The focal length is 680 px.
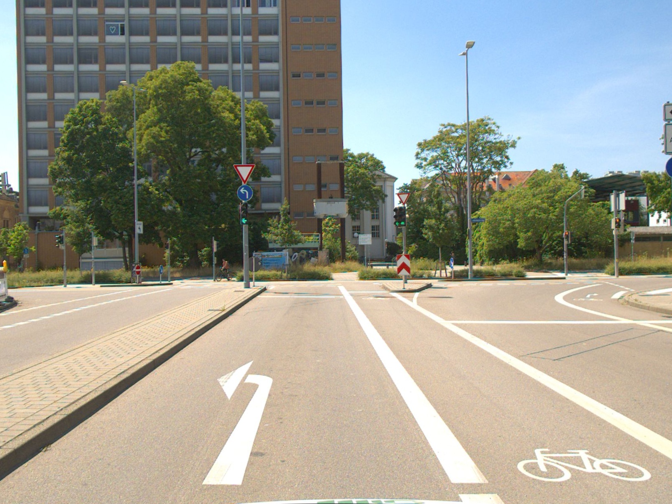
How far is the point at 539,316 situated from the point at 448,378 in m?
9.00

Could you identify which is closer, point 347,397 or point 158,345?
point 347,397

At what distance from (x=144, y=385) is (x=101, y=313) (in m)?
11.1

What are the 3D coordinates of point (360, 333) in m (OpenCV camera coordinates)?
(0.47, 1.47, 12.81)

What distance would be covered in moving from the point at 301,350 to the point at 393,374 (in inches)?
94.8

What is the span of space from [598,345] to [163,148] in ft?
182

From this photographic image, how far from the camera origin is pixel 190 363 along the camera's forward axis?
9386mm

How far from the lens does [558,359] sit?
9.79m

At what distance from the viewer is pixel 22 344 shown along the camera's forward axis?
38.7ft

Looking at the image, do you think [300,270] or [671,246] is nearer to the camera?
[300,270]

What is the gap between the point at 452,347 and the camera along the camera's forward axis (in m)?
11.1

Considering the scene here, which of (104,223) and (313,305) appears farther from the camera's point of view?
(104,223)

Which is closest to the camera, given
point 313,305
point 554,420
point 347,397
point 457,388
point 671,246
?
point 554,420

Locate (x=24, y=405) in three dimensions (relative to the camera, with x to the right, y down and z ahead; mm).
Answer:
(-2802, 1319, 6102)

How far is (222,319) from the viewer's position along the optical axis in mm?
14703

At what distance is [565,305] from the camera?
19.8m

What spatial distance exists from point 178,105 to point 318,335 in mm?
59746

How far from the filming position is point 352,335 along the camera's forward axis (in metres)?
12.5

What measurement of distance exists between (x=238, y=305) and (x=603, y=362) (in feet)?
34.2

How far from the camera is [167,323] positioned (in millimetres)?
13308

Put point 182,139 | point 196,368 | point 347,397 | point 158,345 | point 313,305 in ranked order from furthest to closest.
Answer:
1. point 182,139
2. point 313,305
3. point 158,345
4. point 196,368
5. point 347,397

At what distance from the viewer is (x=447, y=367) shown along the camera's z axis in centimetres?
917

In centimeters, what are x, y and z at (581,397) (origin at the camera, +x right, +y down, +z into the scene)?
(263, 149, 728)
